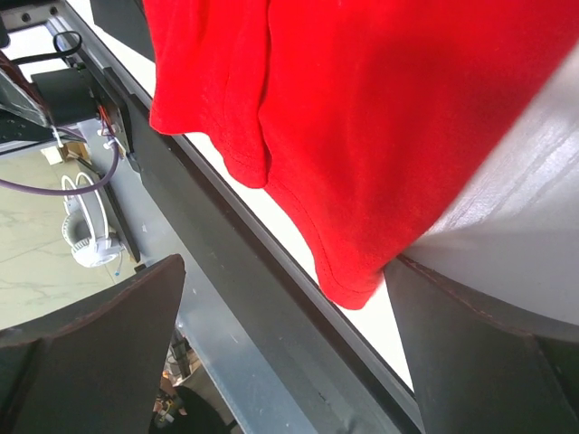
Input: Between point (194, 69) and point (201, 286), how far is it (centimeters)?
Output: 31.1 centimeters
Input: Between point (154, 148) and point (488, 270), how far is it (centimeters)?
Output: 33.4 centimeters
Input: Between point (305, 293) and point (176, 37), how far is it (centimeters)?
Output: 16.8 centimeters
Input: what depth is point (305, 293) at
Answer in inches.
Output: 9.4 inches
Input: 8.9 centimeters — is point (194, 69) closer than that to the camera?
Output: no
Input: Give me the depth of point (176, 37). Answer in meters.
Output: 0.176 meters
